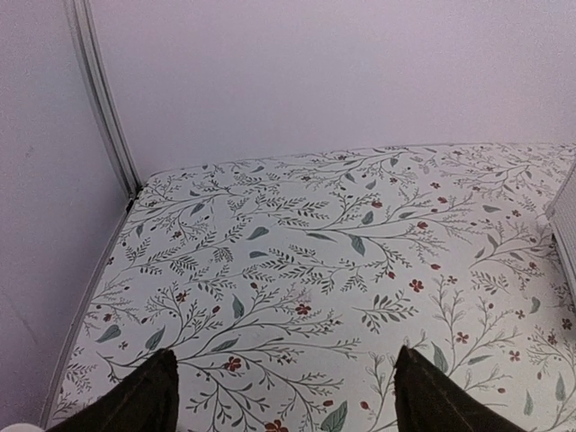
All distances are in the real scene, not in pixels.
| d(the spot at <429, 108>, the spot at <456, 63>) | 0.11 metres |
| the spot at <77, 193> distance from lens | 0.41 metres |
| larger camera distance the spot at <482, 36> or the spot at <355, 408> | The spot at <482, 36> |
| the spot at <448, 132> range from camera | 0.55 metres |
